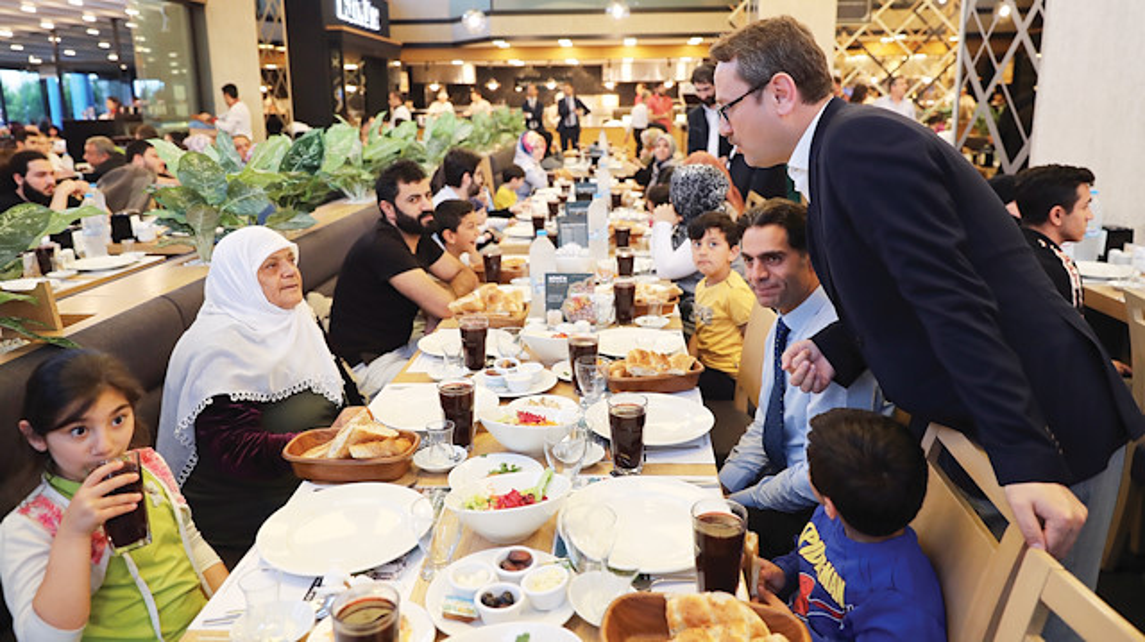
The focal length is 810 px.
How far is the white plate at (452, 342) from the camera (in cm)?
268.6
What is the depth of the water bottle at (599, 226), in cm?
413.3
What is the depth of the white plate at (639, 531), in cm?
152.5
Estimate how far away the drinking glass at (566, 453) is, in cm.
158.5
